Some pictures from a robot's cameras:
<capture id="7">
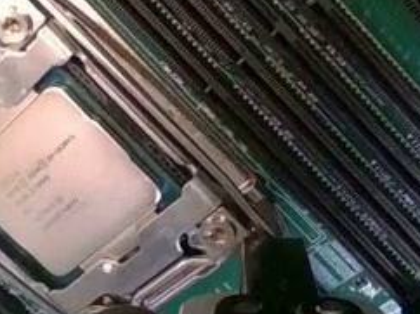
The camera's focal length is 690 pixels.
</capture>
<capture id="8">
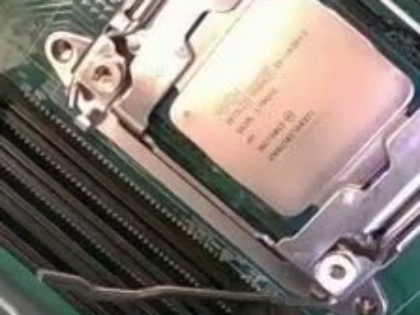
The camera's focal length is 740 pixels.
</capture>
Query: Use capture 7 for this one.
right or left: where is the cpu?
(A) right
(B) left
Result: B
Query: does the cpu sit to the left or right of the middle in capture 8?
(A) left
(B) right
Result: B
